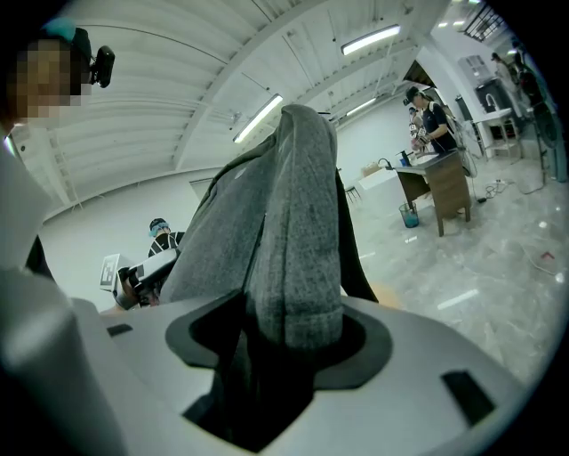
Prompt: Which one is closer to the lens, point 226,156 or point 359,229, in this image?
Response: point 359,229

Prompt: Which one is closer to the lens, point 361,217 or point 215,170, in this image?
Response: point 361,217

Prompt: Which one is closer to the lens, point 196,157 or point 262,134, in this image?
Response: point 196,157

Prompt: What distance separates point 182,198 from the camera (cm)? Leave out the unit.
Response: 210

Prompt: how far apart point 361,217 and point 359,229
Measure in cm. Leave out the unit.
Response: 48

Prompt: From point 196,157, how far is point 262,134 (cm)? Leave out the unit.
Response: 157

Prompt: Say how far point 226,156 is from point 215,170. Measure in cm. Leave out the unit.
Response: 44

